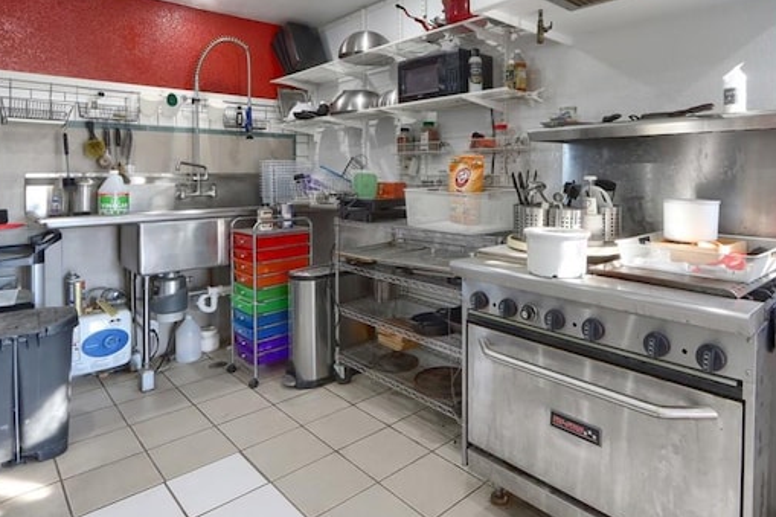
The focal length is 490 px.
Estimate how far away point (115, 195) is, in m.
2.95
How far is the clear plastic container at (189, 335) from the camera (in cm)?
329.6
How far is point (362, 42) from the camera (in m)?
3.04
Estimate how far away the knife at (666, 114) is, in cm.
172.9
